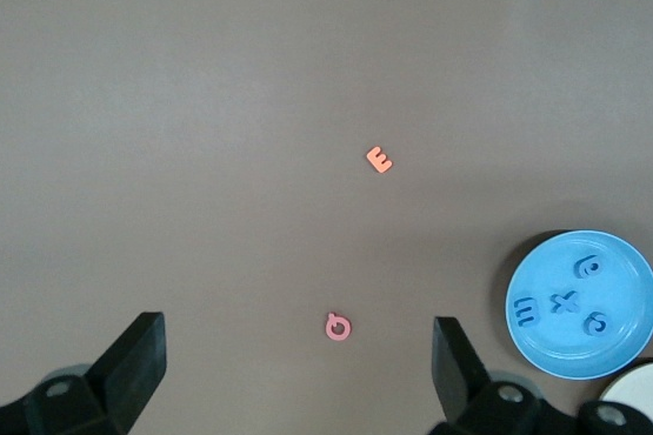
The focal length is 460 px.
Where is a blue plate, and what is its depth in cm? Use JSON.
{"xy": [581, 305], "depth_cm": 60.4}
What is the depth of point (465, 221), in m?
0.606
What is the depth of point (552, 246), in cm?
59.5
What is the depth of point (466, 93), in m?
0.595
